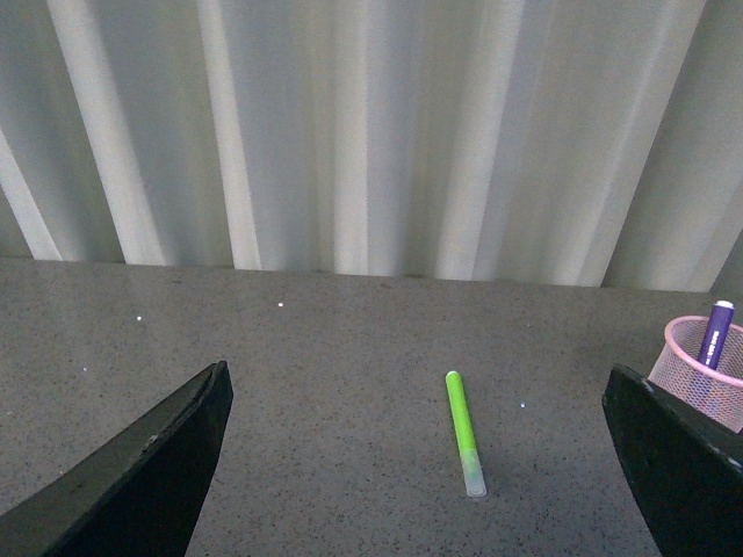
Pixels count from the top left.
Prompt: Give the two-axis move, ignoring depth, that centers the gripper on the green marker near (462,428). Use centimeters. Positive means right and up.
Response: [7.3, -24.8]

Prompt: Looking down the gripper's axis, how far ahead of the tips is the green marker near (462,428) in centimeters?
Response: 21.6

